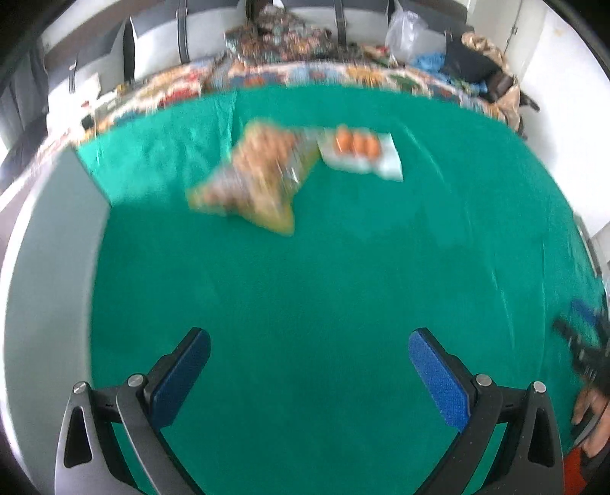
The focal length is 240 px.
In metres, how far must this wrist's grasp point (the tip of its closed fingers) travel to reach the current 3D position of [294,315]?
0.026

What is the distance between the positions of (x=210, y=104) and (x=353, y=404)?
414 millimetres

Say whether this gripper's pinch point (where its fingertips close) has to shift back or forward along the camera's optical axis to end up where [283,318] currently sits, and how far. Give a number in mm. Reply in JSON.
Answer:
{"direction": "forward", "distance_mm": 23}

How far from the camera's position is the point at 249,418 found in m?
0.122

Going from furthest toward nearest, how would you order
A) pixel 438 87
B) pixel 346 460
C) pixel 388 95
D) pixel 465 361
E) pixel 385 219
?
pixel 438 87 → pixel 388 95 → pixel 385 219 → pixel 465 361 → pixel 346 460

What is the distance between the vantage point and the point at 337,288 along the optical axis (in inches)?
6.50

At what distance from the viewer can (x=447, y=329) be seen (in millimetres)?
154

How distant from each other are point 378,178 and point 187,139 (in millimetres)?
237

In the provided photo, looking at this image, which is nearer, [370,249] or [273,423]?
[273,423]

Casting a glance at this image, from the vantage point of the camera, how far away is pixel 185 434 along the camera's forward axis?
0.111 meters

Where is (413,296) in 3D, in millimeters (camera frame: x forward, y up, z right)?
(165, -26, 80)

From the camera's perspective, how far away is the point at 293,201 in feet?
0.646

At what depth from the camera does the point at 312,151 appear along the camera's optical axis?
0.702 ft

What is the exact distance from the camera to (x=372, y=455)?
0.370 ft

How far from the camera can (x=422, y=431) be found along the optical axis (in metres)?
0.120

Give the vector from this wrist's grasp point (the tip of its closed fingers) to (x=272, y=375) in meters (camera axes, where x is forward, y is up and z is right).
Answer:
(0.006, -0.037, -0.023)

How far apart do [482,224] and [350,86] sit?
0.328m

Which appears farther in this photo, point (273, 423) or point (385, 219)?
point (385, 219)

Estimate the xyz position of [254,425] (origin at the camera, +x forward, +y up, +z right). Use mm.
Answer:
(120, -104, -34)

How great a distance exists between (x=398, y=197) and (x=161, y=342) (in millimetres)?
238

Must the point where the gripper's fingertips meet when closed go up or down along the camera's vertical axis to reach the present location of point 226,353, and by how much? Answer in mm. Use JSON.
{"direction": "down", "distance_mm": 25}

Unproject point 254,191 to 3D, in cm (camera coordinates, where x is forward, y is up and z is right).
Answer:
(17.1, 5.4, -4.1)

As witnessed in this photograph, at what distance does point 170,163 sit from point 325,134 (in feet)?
0.584

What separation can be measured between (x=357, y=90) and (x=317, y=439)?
0.473 meters

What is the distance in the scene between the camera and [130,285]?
0.506 ft

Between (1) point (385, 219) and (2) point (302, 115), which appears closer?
(1) point (385, 219)

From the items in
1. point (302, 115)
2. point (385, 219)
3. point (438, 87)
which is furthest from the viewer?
point (438, 87)
